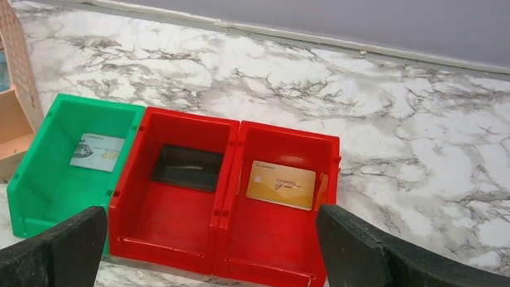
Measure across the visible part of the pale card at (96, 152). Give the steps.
Physical span ≈ 5.2 cm
Edges: (94, 169), (100, 134)
Span in the image = √((100 − 94)² + (169 − 134)²) = 36 px
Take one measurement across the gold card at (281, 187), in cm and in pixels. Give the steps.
Physical span ≈ 5.3 cm
Edges: (278, 204), (285, 166)
Span in the image = √((285 − 278)² + (204 − 166)²) = 39 px
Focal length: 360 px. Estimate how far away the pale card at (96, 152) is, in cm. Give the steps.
Distance = focal length × physical span ÷ span in the image = 360 × 5.2 ÷ 36 = 52.0 cm
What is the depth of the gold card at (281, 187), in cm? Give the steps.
Distance = focal length × physical span ÷ span in the image = 360 × 5.3 ÷ 39 = 48.9 cm
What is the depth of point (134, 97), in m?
0.560
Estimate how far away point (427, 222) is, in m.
0.456
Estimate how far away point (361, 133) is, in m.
0.522
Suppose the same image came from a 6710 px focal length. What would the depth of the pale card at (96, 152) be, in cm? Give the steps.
Distance = focal length × physical span ÷ span in the image = 6710 × 5.2 ÷ 36 = 969.2 cm
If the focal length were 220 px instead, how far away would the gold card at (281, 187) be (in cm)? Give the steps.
Distance = focal length × physical span ÷ span in the image = 220 × 5.3 ÷ 39 = 29.9 cm
